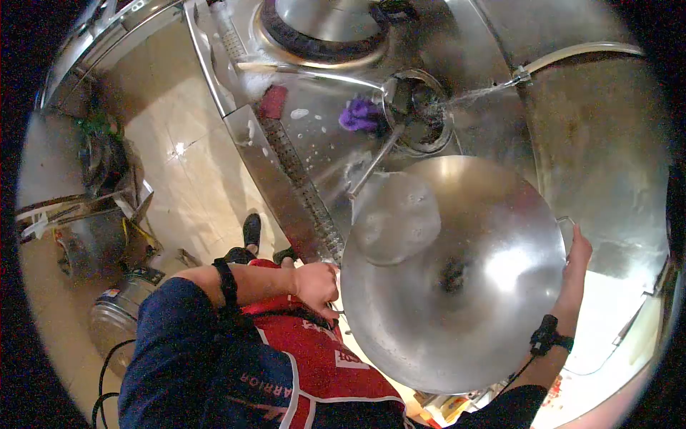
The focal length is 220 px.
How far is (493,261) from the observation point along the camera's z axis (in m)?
0.508

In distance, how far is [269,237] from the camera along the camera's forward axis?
1242 mm

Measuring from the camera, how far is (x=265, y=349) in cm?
26.2

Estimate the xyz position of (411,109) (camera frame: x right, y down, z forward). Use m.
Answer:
(0.189, -0.329, 0.611)

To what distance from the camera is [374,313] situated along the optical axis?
1.684ft

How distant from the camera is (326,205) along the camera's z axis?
0.624 m

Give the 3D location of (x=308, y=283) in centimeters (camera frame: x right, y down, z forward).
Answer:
(-8.2, 13.3, 40.1)

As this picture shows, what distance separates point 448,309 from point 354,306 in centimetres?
26.1

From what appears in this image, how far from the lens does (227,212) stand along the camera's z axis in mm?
1134

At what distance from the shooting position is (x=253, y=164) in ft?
1.613

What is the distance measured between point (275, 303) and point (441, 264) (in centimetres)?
45.6

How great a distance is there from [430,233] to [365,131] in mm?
348

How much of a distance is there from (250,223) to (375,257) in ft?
2.975

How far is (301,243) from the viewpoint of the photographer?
1.922 feet

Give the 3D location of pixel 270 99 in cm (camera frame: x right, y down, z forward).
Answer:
(-21.8, -31.4, 50.7)

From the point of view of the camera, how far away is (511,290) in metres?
0.445
